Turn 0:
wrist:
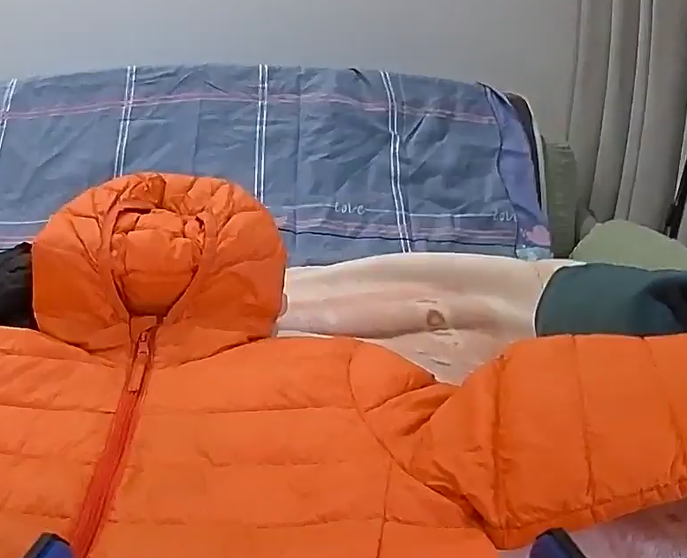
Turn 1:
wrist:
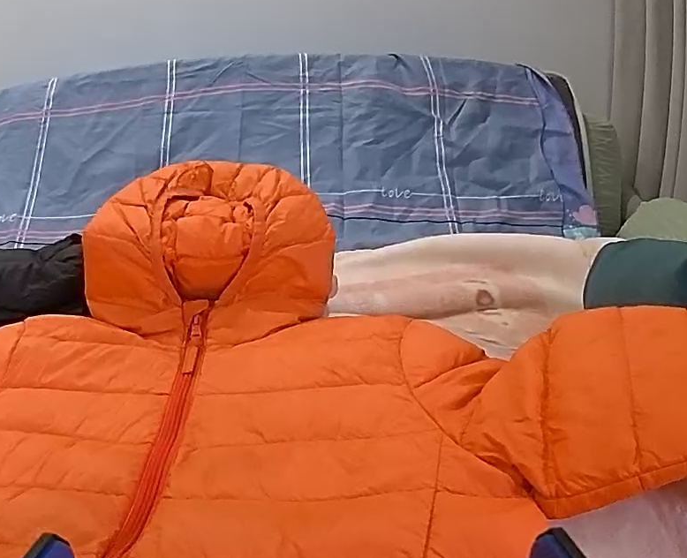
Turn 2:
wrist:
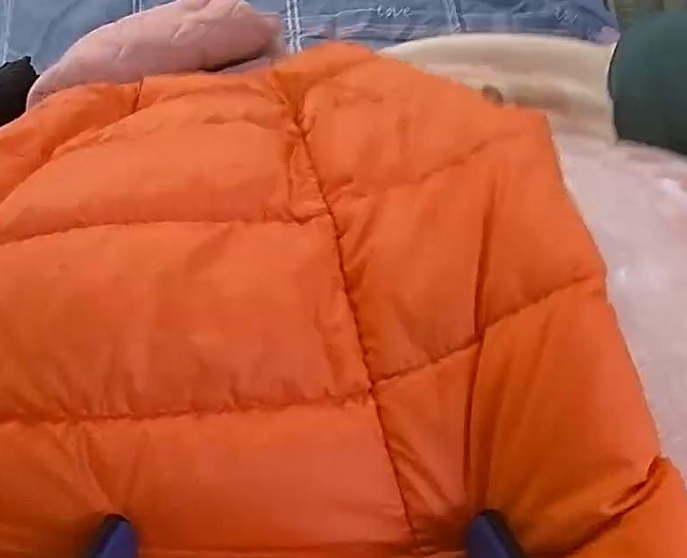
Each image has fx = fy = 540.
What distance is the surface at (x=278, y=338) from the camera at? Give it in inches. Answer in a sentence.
The surface at (x=278, y=338) has a depth from the camera of 4.7in.
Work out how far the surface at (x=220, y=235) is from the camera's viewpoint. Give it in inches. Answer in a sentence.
The depth of the surface at (x=220, y=235) is 5.4in.
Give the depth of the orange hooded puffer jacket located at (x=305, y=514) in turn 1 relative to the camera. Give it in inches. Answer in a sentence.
The camera sees the orange hooded puffer jacket located at (x=305, y=514) in turn 1 at a depth of 10.0in.
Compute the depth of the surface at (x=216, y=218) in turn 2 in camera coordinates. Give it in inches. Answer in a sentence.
The camera is separated from the surface at (x=216, y=218) in turn 2 by 5.6in.
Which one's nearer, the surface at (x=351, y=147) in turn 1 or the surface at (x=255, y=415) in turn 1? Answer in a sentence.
Of the surface at (x=351, y=147) in turn 1 and the surface at (x=255, y=415) in turn 1, the lower depth value goes to the surface at (x=255, y=415) in turn 1.
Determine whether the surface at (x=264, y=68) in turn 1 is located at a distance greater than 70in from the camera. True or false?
false
